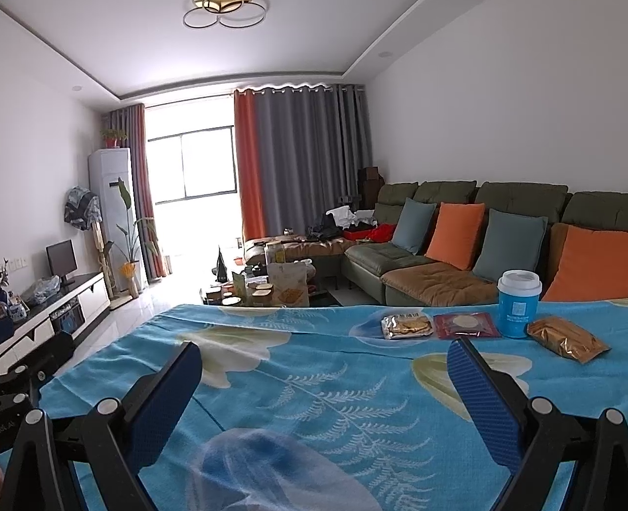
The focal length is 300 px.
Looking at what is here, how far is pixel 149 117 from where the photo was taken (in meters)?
3.072

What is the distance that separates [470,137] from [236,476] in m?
2.219

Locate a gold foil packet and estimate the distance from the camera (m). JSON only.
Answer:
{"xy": [567, 340], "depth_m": 0.225}

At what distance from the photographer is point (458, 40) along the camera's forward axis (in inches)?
63.69

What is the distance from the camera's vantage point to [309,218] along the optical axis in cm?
350.4

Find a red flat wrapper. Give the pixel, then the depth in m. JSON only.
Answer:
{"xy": [466, 325], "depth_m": 0.328}

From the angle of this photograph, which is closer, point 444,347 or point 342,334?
point 444,347

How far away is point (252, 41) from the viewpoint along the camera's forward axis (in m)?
2.071

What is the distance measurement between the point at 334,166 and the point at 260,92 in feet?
4.107

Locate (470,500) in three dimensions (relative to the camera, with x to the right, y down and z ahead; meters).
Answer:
(0.091, 0.145, 0.116)

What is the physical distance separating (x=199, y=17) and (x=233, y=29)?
0.403m

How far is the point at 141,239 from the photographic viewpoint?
2.999 m

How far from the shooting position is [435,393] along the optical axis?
0.743 ft

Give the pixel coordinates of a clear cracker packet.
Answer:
[408, 326]

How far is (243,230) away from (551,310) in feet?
10.780

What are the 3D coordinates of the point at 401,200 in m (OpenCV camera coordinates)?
(0.736, -0.469, 2.457)

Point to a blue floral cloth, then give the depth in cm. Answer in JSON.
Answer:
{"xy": [321, 412], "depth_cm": 22.6}

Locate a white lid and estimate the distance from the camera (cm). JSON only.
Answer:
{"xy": [519, 282], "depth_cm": 27.5}

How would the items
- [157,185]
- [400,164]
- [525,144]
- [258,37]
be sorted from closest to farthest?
[525,144] → [258,37] → [400,164] → [157,185]

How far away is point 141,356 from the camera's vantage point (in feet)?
1.046

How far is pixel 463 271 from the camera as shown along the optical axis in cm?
143.9

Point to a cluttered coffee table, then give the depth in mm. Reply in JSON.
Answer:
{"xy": [272, 293], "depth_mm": 1096}

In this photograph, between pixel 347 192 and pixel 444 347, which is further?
pixel 347 192
